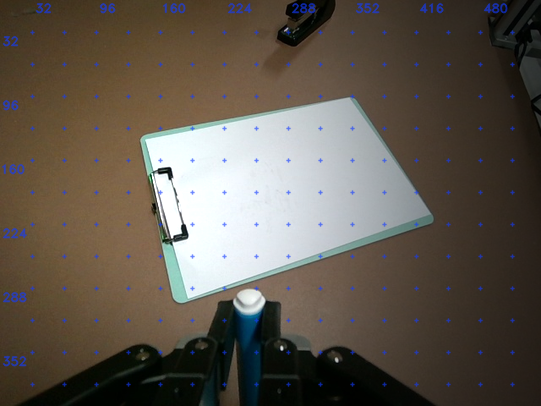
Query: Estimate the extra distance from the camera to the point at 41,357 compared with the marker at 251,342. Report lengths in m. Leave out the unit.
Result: 0.123
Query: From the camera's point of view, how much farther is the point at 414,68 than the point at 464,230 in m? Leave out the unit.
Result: 0.158
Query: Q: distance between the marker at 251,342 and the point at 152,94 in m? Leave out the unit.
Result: 0.403
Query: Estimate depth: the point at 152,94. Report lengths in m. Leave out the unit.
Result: 0.455
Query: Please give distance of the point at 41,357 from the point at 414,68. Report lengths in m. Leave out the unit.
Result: 0.627
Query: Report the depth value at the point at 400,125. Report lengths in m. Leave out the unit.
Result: 0.472
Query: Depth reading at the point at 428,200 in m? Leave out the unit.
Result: 0.407
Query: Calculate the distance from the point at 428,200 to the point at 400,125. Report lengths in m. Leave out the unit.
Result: 0.128
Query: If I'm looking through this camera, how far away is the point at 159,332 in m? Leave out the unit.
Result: 0.298
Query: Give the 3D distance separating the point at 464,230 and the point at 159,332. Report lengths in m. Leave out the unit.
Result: 0.357
